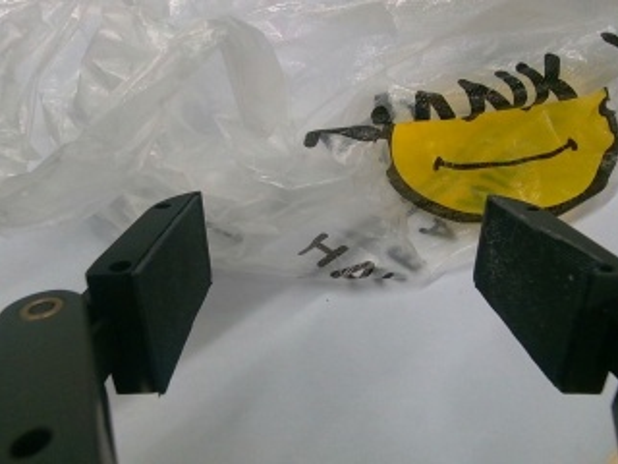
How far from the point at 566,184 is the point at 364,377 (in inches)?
5.48

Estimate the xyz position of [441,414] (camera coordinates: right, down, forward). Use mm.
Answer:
(45, 62, 140)

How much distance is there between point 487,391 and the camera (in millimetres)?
146

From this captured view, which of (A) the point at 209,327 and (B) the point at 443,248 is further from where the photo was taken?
(B) the point at 443,248

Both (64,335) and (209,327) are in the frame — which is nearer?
(64,335)

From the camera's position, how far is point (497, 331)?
0.522 ft

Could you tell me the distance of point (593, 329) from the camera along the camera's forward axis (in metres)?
0.074

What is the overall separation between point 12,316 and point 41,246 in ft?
0.383

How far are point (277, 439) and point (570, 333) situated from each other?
0.308 feet

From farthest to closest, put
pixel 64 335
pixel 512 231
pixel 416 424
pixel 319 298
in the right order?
pixel 319 298 → pixel 416 424 → pixel 512 231 → pixel 64 335

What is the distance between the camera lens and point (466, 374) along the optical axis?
0.149m

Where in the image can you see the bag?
(196,124)

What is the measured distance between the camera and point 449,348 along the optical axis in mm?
154

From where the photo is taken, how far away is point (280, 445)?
0.132 metres

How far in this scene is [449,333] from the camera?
0.516 ft

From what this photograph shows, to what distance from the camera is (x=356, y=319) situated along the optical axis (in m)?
0.157

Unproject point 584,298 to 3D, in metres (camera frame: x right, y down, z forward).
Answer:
(0.048, 0.012, 0.073)

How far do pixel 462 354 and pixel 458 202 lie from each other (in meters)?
0.069
